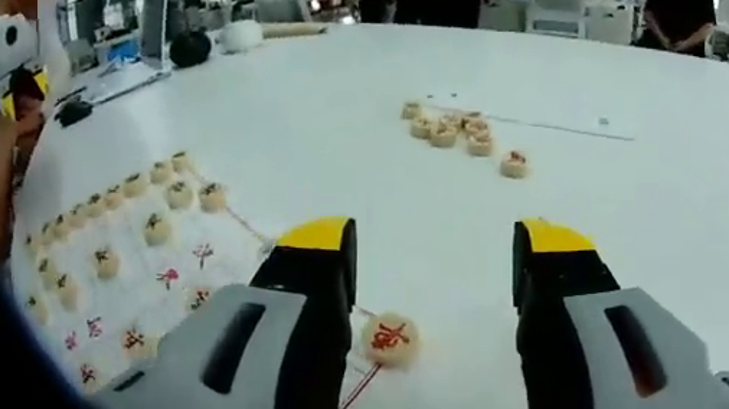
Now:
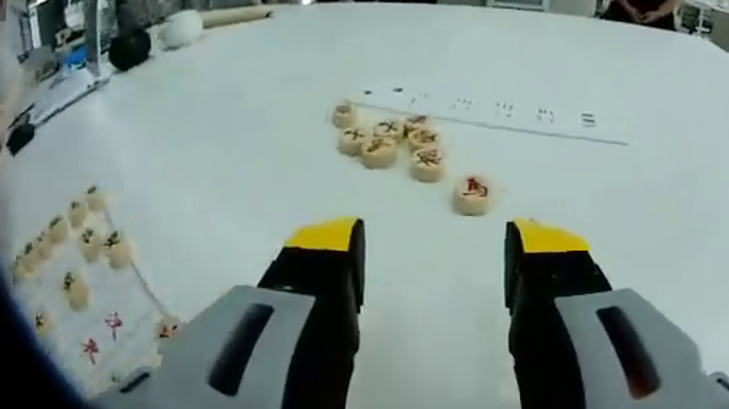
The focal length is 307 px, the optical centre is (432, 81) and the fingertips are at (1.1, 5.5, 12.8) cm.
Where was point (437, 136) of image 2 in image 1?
[488, 125]
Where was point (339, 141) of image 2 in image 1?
[411, 128]
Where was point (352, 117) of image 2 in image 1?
[419, 112]
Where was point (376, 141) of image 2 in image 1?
[441, 127]
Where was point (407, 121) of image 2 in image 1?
[464, 116]
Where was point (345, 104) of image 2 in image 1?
[413, 101]
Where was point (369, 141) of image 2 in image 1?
[436, 127]
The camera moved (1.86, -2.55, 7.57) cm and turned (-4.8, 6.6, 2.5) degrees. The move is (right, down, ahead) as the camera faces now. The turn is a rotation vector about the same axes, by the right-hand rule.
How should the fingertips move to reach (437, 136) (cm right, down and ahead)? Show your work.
Same point in image 1: (488, 125)
Lens distortion: small
Without the rotation = (488, 125) rotated by (4.8, -6.6, -2.5) degrees = (453, 97)
Disparity in y = 97 − 136 = -39 px
Pixels from centre = 97 − 81 = 16 px
Depth = (focal length × move down − pixels from centre × move ahead) ÷ disparity = (307 × (-2.55) − 16 × 7.57) ÷ (-39) = (-782.85 − 121.12) ÷ (-39) = -903.97 ÷ (-39) = 23.2 cm
Right of the camera = (x − centre x) × depth ÷ focal length = (437 − 432) × 23.2 ÷ 307 = 0.4 cm
Down from the camera = (y − centre y) × depth ÷ focal length = (136 − 81) × 23.2 ÷ 307 = 4.2 cm
From the fingertips = (right, down, depth) − fingertips = (0.4, 4.2, 23.2) − (1.1, 5.5, 12.8) = (-0.7, -1.3, 10.4) cm
Between the fingers? no
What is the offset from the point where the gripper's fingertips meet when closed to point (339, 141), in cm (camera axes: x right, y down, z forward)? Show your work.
Same point in image 1: (411, 128)
Lens distortion: too large to triangulate
Depth ≈ 23.6 cm
Right of the camera ≈ -7.5 cm
Down from the camera ≈ 4.9 cm
From the fingertips = (right, down, depth) − fingertips = (-7.5, 4.9, 23.6) − (1.1, 5.5, 12.8) = (-8.6, -0.6, 10.8) cm
Between the fingers? no
